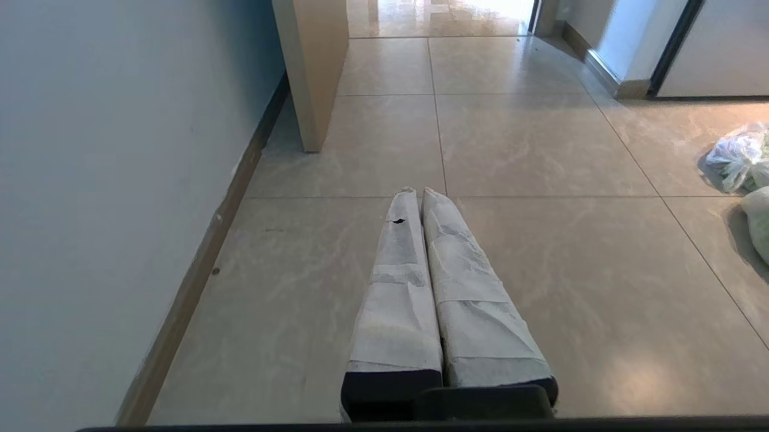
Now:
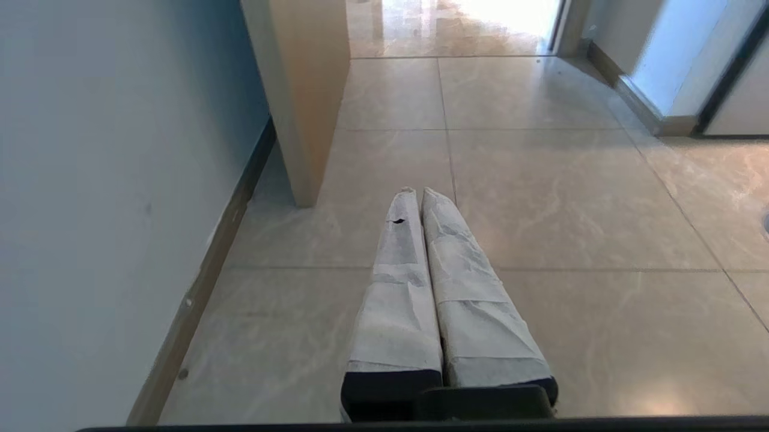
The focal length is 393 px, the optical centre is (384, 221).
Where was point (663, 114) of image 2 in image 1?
[621, 79]
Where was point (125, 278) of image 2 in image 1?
[176, 178]
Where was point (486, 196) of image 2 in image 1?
[467, 144]
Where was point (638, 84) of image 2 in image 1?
[602, 56]
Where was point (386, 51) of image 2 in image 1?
[381, 32]
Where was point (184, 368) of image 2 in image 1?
[216, 267]
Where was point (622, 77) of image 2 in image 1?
[590, 50]
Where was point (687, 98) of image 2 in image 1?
[640, 64]
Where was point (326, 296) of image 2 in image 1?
[331, 216]
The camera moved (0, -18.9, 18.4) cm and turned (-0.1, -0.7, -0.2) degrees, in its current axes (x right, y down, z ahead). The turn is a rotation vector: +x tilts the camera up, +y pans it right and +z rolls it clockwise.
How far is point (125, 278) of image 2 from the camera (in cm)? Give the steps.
Same point in image 1: (176, 178)
Lens distortion: small
With the camera's turn undone = (176, 178) rotated by (0.1, 0.7, 0.2) degrees = (182, 177)
Parallax in y = 177 - 278 = -101 px
Pixels from centre = 177 - 221 = -44 px
Depth = (focal length × move down - pixels from centre × move ahead) / parallax = (393 × (-18.9) - (-44) × 18.4) / (-101) = (-7427.7 - (-809.6)) / (-101) = -6618.1 / (-101) = 65.5 cm
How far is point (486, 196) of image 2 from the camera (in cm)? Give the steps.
Same point in image 1: (467, 144)
Lens distortion: small
With the camera's turn undone = (467, 144) rotated by (0.1, 0.7, 0.2) degrees = (472, 143)
Parallax in y = 143 - 196 = -53 px
Pixels from centre = 143 - 221 = -78 px
Depth = (focal length × move down - pixels from centre × move ahead) / parallax = (393 × (-18.9) - (-78) × 18.4) / (-53) = (-7427.7 - (-1435.2)) / (-53) = -5992.5 / (-53) = 113.1 cm
